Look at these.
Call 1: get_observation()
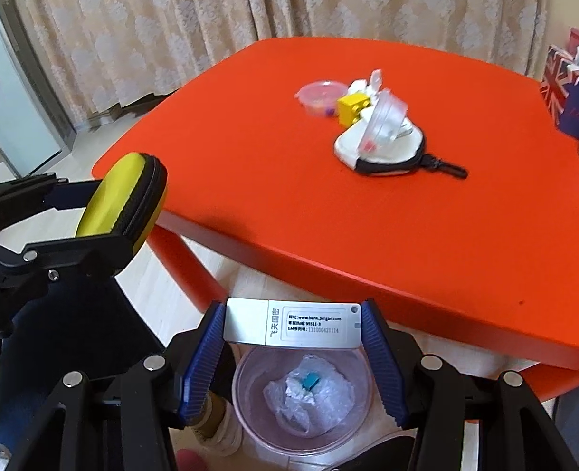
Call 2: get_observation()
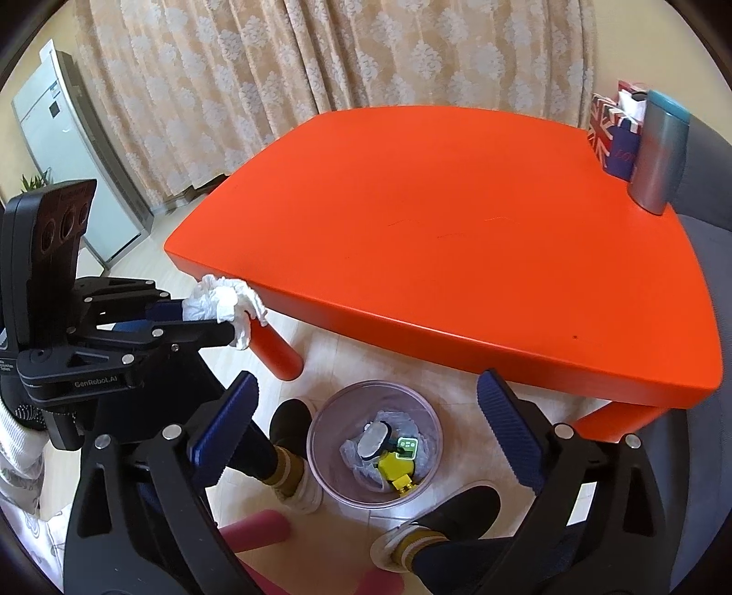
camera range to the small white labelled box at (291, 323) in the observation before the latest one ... 114 mm.
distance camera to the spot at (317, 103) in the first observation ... 304 mm.
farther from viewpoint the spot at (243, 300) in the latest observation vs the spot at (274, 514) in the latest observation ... The spot at (274, 514) in the latest observation.
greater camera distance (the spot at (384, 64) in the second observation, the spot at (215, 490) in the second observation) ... The spot at (384, 64) in the second observation.
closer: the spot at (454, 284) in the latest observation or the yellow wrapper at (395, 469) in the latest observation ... The spot at (454, 284) in the latest observation.
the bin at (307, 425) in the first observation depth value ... 449 mm.
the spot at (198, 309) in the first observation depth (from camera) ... 693 mm.
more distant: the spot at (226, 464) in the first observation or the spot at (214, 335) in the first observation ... The spot at (226, 464) in the first observation.
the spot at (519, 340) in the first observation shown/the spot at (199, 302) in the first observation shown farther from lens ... The spot at (199, 302) in the first observation shown.
